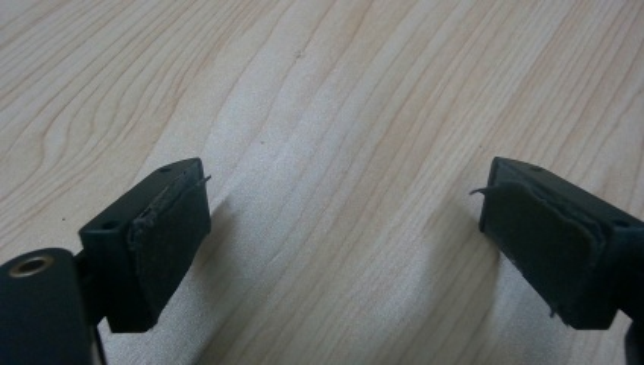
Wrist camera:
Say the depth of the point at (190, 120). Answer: 4.5 inches
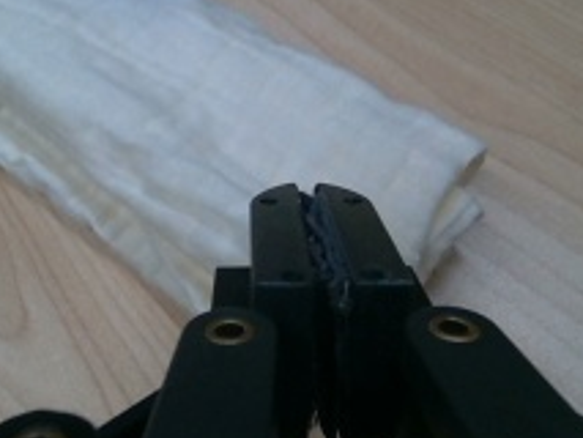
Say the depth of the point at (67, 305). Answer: 5.6 inches
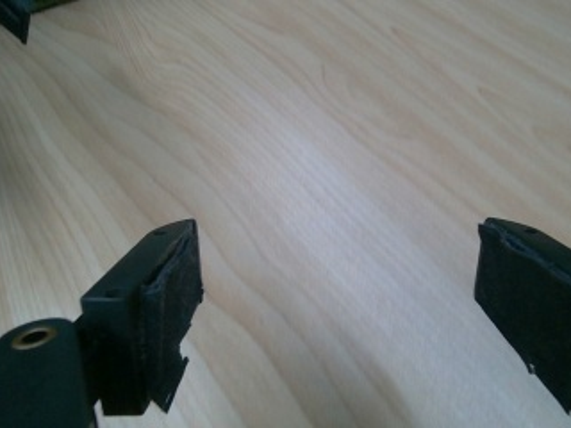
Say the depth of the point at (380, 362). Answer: 5.5 inches
